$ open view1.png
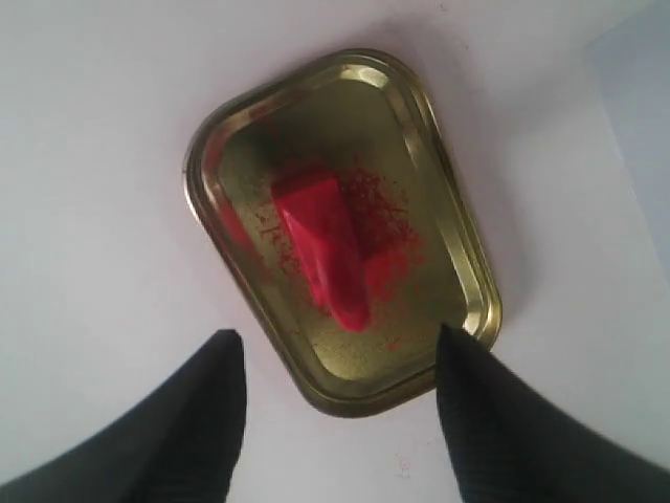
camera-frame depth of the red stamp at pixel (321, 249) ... 14.7 cm
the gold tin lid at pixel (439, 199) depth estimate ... 18.6 cm
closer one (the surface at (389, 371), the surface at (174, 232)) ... the surface at (174, 232)
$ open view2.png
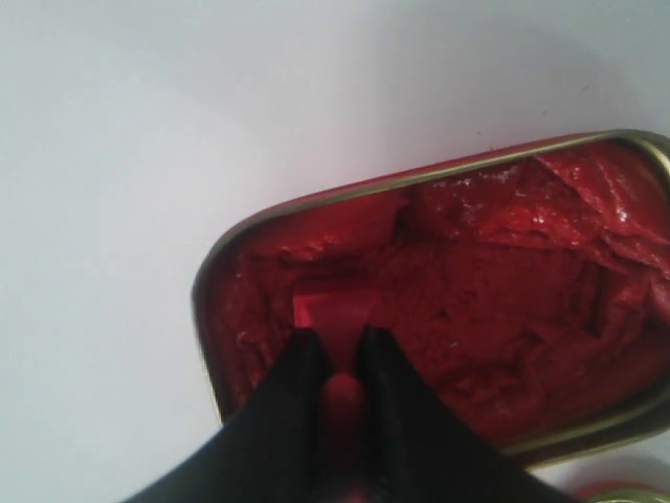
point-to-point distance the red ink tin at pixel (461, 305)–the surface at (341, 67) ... 8.0 cm
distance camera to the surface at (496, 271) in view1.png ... 20.2 cm
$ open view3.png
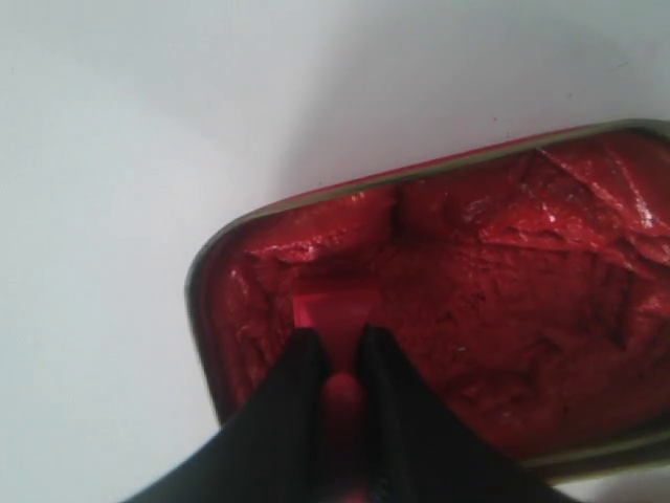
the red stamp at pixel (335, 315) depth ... 10.7 cm
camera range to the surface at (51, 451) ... 18.9 cm
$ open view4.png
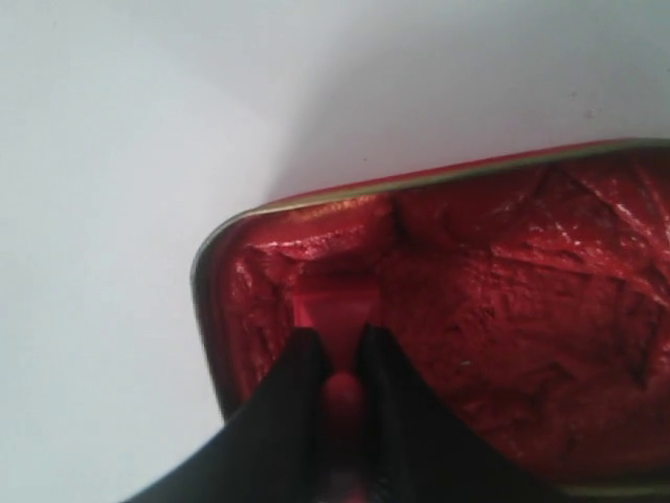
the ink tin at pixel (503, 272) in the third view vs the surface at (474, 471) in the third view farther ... the ink tin at pixel (503, 272) in the third view
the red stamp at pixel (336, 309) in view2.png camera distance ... 11.2 cm
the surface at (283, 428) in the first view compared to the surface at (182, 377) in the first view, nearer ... the surface at (182, 377) in the first view
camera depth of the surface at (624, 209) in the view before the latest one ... 11.7 cm
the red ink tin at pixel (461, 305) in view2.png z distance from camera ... 14.5 cm
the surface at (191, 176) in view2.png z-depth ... 17.8 cm
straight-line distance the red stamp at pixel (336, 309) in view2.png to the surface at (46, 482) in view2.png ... 16.9 cm
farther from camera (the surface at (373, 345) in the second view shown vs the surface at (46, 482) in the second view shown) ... the surface at (46, 482) in the second view shown
